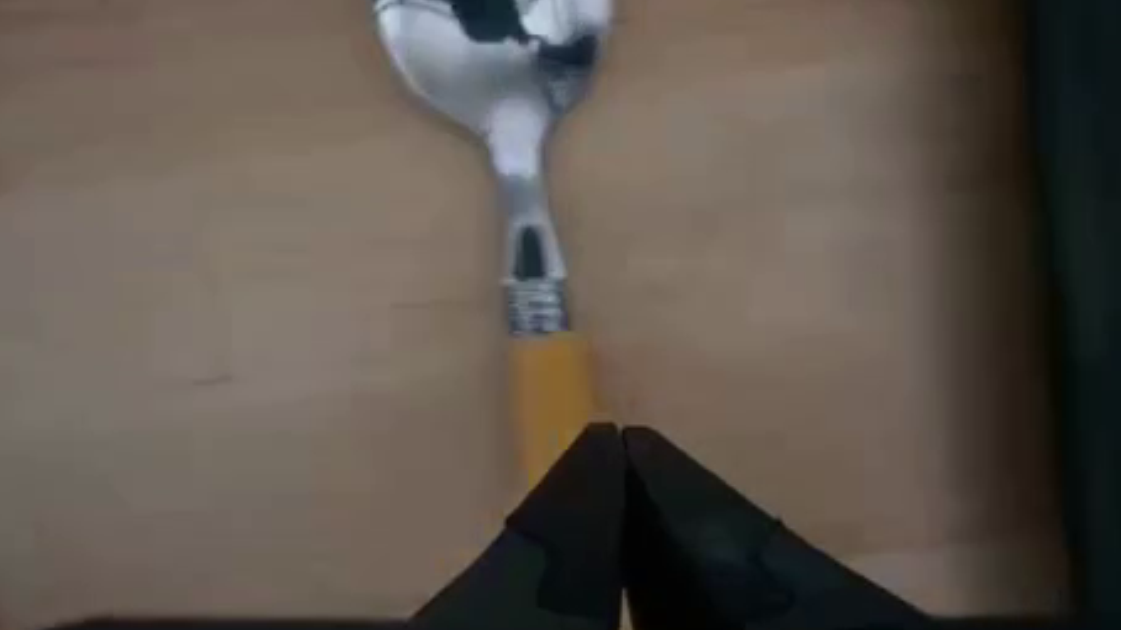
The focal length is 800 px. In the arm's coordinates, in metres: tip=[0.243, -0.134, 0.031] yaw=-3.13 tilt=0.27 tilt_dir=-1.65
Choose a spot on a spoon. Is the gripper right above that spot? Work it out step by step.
Spoon: at (507, 109)
Going straight down, the gripper lands at: (602, 408)
Gap right in the picture ≈ -0.017 m
Gap up in the picture ≈ 0.056 m
Picture right, in the arm's axes = (cos(yaw), sin(yaw)) = (cos(-3.13), sin(-3.13)) = (-1.000, -0.012)
Picture up, in the arm's axes = (-sin(yaw), cos(yaw)) = (0.012, -1.000)
Move = gap right * picture right + gap up * picture up = -0.017 * (-1.000, -0.012) + 0.056 * (0.012, -1.000) = (0.018, -0.056) m
Goal = tip + move = (0.243, -0.134) + (0.018, -0.056) = (0.261, -0.190) m
Length of the move = sqrt(0.018^2 + (-0.056)^2) = 0.059 m
Lined up (within 0.02 m)? 0.059 >= 0.02, so no
